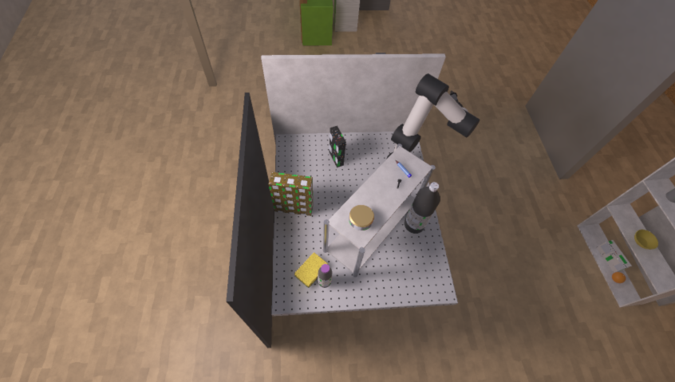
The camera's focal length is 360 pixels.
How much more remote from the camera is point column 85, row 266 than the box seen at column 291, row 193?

0.8 m.

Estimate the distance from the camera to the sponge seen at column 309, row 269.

1.4 m.

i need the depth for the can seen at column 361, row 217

1.2 m.

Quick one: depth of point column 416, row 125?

1.4 m.

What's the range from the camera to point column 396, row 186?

1.3 m.

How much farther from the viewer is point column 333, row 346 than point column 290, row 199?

0.5 m.

